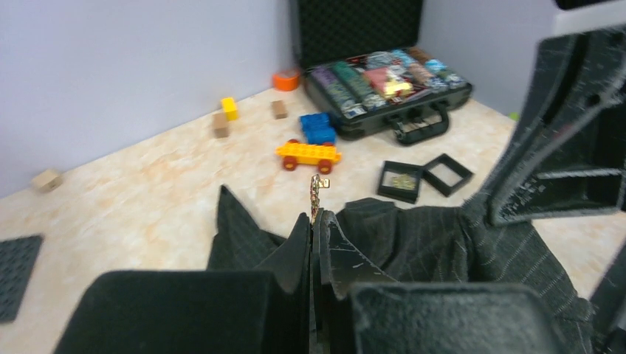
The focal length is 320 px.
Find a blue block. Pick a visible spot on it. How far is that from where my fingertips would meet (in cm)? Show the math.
Where the fingertips would meet: pixel (318, 218), depth ≈ 14.9 cm
Blue block: pixel (317, 124), depth ≈ 63.2 cm
Ahead = object depth - fingertip depth = 63.2 - 14.9 = 48.3 cm
Right of the fingertips ≈ -0.1 cm
Down from the fingertips ≈ -12.4 cm
Straight-line distance = √(ahead² + right² + down²) = √(48.3² + (-0.1)² + (-12.4)²) = 49.9 cm
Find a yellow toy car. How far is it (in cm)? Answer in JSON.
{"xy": [308, 154], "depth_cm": 57.7}
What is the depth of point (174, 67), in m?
0.60
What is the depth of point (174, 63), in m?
0.59
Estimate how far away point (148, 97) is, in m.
0.60
